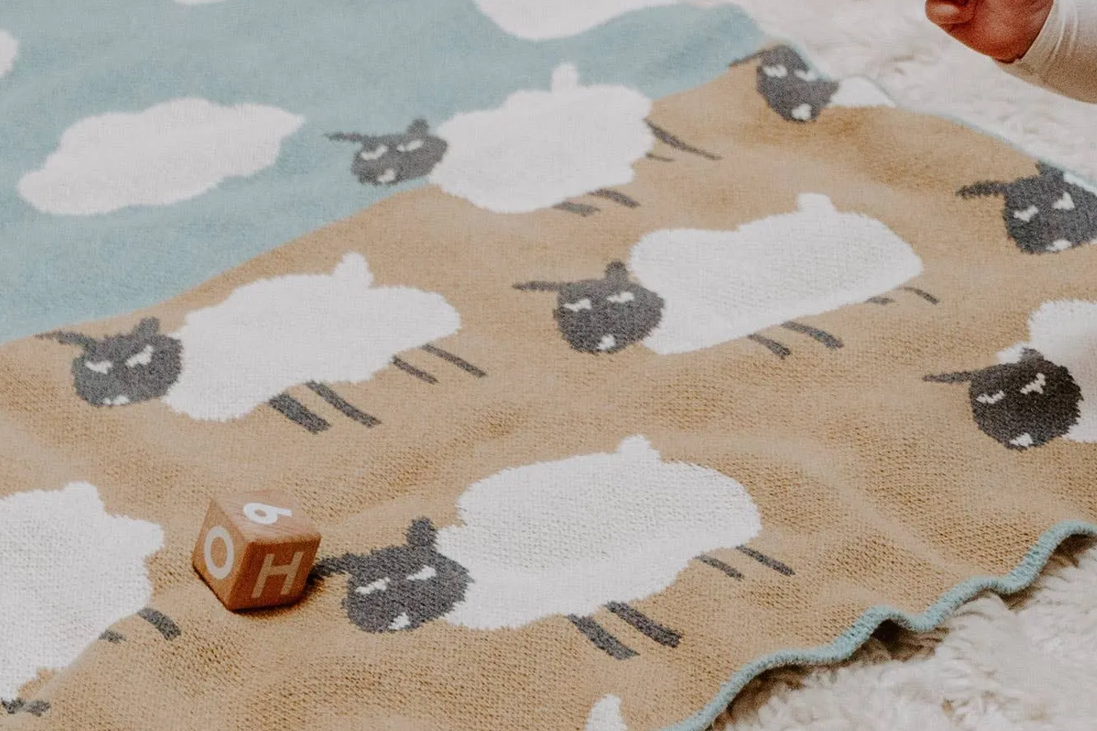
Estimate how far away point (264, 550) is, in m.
1.521
